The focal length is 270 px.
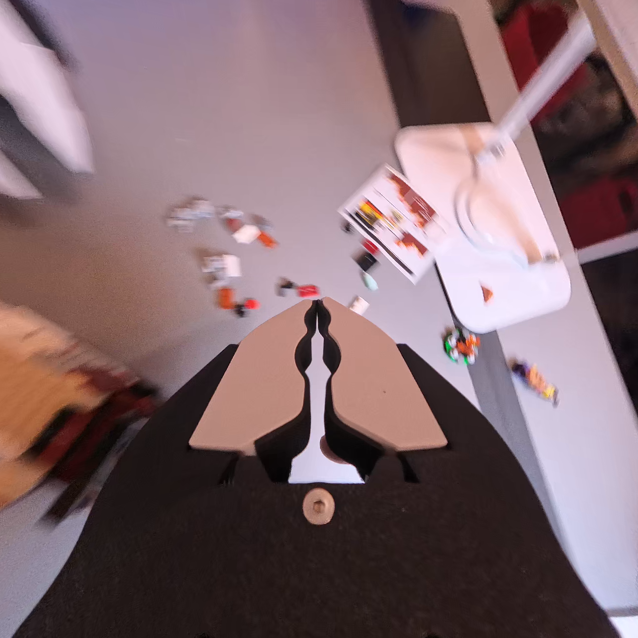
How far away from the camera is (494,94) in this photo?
34.0cm

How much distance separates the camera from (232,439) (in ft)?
0.213

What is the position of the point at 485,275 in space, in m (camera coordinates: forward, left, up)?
(0.276, -0.172, 0.044)

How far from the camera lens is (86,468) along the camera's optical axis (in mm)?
123

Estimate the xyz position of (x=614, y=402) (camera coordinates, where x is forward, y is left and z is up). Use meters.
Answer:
(0.291, -0.322, -0.091)

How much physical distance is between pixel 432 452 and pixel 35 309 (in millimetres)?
251

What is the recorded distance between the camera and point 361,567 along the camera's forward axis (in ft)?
0.139

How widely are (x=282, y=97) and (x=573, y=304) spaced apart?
0.385 m

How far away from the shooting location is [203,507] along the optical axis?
0.049 m

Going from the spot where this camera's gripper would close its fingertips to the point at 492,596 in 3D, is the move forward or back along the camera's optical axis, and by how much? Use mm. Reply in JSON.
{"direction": "back", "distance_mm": 105}

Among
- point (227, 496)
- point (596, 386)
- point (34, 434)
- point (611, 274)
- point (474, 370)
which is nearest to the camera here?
point (227, 496)

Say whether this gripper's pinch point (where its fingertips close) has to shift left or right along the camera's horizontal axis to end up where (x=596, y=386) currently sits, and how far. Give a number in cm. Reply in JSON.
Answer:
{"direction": "right", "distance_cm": 30.0}

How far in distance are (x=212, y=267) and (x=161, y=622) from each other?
196 mm

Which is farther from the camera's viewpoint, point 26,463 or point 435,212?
point 435,212

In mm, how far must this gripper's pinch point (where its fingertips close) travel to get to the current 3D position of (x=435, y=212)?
202

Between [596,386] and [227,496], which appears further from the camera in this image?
[596,386]

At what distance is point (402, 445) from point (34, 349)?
0.214 metres

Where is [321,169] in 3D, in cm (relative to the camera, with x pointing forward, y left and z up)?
(25.8, -0.3, 14.4)

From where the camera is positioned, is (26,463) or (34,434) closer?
(26,463)

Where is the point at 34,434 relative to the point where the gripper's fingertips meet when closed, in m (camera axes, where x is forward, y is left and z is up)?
(0.008, 0.162, -0.074)

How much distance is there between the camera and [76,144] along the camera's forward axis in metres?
0.154

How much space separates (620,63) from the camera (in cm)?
14.4

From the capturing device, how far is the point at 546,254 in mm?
302

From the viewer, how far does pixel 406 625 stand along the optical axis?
0.037 m

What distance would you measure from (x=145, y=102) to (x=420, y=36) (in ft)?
1.092

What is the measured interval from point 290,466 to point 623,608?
34.1cm

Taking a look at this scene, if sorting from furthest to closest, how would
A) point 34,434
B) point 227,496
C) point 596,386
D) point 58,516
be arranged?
point 596,386 → point 34,434 → point 58,516 → point 227,496
